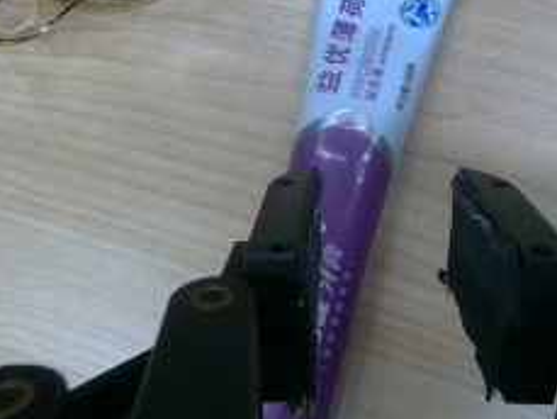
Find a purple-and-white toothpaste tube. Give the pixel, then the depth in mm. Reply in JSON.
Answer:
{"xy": [363, 137], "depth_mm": 156}

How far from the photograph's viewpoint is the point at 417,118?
17.6cm

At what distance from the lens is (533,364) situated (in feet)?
0.244

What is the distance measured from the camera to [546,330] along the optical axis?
2.85 inches

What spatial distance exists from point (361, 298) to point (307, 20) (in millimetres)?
99

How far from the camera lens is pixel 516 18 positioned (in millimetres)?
173

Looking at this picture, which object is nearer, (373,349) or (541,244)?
(541,244)

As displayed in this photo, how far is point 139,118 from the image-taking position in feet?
0.633

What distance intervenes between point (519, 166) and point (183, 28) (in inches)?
5.03

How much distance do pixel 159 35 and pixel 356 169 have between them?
0.303ft

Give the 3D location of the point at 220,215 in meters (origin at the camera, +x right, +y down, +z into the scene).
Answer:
(-0.019, 0.002, 0.184)

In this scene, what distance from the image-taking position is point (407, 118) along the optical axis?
6.35 inches

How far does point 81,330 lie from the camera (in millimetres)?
189

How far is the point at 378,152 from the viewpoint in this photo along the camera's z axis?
157 mm

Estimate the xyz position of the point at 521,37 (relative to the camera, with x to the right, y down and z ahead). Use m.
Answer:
(0.084, -0.059, 0.172)

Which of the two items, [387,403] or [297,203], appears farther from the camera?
[387,403]

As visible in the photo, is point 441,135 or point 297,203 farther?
point 441,135
